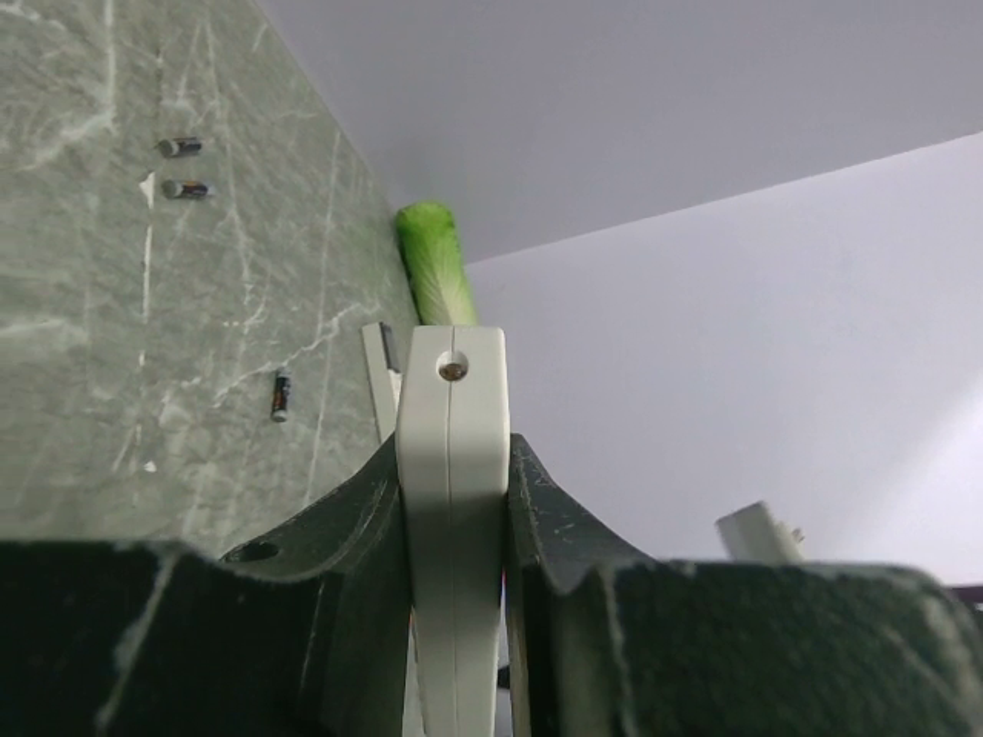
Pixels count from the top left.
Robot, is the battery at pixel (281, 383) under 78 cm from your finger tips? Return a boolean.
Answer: True
